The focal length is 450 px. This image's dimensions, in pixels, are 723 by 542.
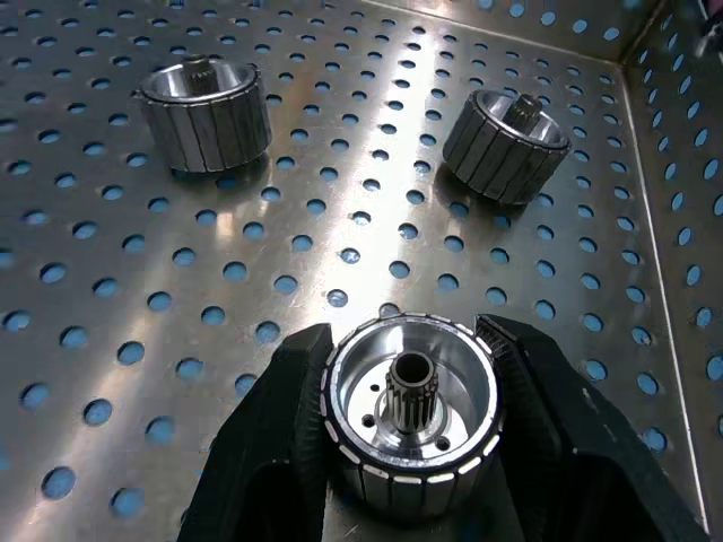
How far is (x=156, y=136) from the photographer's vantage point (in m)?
0.143

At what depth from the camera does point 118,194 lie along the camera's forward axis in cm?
14.2

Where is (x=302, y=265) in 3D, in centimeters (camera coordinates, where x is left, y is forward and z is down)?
(1.7, 13.3, -0.2)

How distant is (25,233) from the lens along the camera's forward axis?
0.127 m

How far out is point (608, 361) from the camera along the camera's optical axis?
127 mm

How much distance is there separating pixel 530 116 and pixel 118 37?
0.569 ft

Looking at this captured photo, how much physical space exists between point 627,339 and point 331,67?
161 millimetres

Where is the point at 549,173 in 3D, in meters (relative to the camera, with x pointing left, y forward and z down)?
(-0.063, 0.148, -0.034)

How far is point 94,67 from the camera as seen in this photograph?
0.175 m

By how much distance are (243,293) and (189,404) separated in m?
0.033

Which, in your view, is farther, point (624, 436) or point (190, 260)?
point (190, 260)

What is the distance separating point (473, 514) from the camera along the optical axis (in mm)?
92

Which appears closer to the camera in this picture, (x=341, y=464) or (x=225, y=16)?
(x=341, y=464)

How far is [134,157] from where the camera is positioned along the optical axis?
0.499 feet

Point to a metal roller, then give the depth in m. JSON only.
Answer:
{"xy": [409, 407], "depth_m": 0.085}

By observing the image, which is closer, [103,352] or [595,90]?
[103,352]

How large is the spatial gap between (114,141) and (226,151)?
4.3 cm

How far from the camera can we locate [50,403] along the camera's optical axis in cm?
10.3
